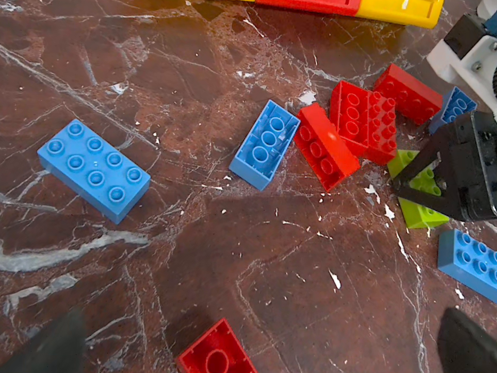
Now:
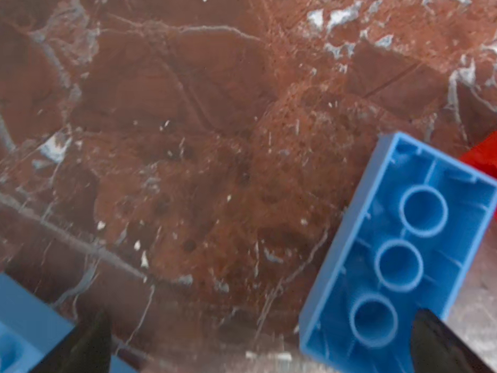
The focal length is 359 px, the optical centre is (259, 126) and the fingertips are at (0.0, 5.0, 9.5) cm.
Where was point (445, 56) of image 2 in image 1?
[283, 96]
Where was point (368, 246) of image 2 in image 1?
[259, 132]
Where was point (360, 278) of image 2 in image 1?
[257, 141]
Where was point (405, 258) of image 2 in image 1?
[271, 138]
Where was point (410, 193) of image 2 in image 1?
[273, 119]
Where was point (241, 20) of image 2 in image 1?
[210, 65]
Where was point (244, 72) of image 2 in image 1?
[210, 82]
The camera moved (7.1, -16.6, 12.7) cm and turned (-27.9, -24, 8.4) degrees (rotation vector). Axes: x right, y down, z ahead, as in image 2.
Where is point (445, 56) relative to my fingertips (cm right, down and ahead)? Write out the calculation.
Same point in image 1: (283, 96)
Lens distortion: small
Corrected for the turn = (283, 96) rotated by (27.9, 24, -8.4) degrees = (452, -146)
Disparity in y = -146 - 56 = -202 px
Pixels from centre = -146 - 126 = -272 px
Depth = (focal length × move down - pixels from centre × move ahead) / disparity = (359 × (-16.6) - (-272) × 12.7) / (-202) = (-5959.4 - (-3454.4)) / (-202) = -2505 / (-202) = 12.4 cm
Right of the camera = (x - centre x) × depth / focal length = (445 - 259) × 12.4 / 359 = 6.4 cm
Down from the camera = (y - centre y) × depth / focal length = (56 - 126) × 12.4 / 359 = -2.4 cm
Offset = (right, down, depth) - fingertips = (6.4, -2.4, 12.4) - (0.0, 5.0, 9.5) = (6.4, -7.4, 2.9) cm
Between the fingers? no
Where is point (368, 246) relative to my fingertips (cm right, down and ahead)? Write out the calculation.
Same point in image 1: (259, 132)
Lens distortion: small
Corrected for the turn = (259, 132) rotated by (27.9, 24, -8.4) degrees = (418, -82)
Disparity in y = -82 - 246 = -328 px
Pixels from centre = -82 - 126 = -208 px
Depth = (focal length × move down - pixels from centre × move ahead) / disparity = (359 × (-16.6) - (-208) × 12.7) / (-328) = (-5959.4 - (-2641.6)) / (-328) = -3317.8 / (-328) = 10.1 cm
Right of the camera ≈ 3.1 cm
Down from the camera ≈ 3.2 cm
Offset = (right, down, depth) - fingertips = (3.1, 3.2, 10.1) - (0.0, 5.0, 9.5) = (3.1, -1.8, 0.6) cm
Between the fingers? maybe
